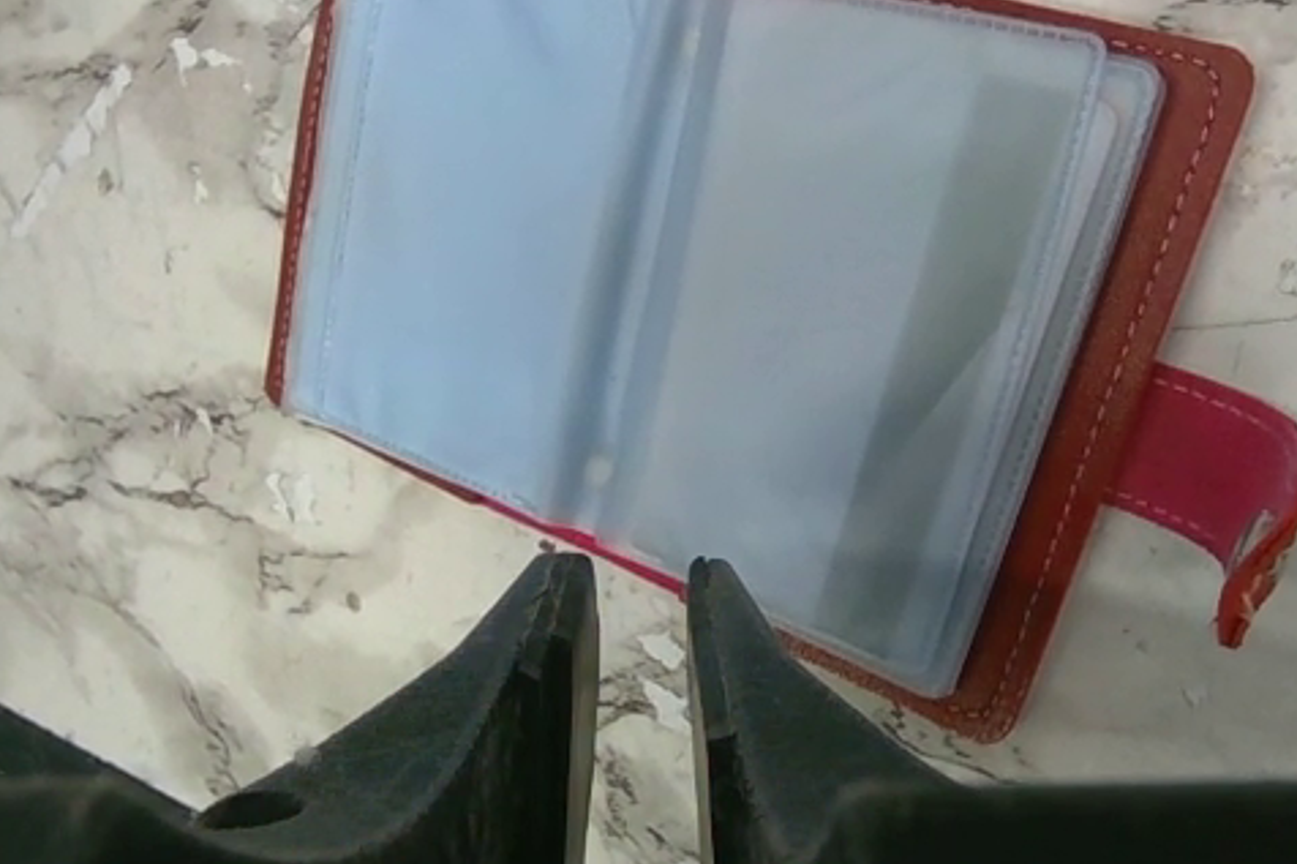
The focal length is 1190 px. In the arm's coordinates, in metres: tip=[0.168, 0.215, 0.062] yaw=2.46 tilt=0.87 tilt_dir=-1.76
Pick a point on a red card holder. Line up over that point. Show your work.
Red card holder: at (1167, 445)
Spot straight below the gripper: (779, 520)
Error right in the image ≈ 0.055 m
Error up in the image ≈ 0.015 m
Image right, in the arm's axes = (cos(yaw), sin(yaw)) = (cos(2.46), sin(2.46)) = (-0.777, 0.630)
Image up, in the arm's axes = (-sin(yaw), cos(yaw)) = (-0.630, -0.777)
Move = error right × image right + error up × image up = 0.055 × (-0.777, 0.630) + 0.015 × (-0.630, -0.777) = (-0.052, 0.023) m
Target = tip + move = (0.168, 0.215) + (-0.052, 0.023) = (0.116, 0.238) m
Distance to move = √((-0.052)² + 0.023²) = 0.057 m
Lined up before the move (within 0.02 m)? 0.057 ≥ 0.02, so no
